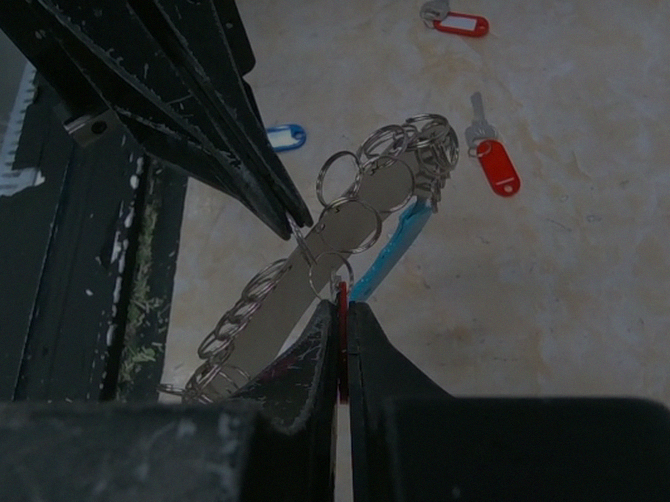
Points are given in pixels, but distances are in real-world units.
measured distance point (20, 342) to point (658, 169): 48.5 centimeters
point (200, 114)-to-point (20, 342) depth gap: 21.5 centimeters
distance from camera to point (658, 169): 35.1 centimeters
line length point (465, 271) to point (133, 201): 26.6 centimeters
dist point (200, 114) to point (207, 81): 1.0 centimeters
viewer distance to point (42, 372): 35.9 centimeters
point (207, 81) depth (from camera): 15.1 centimeters
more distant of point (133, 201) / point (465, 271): point (133, 201)
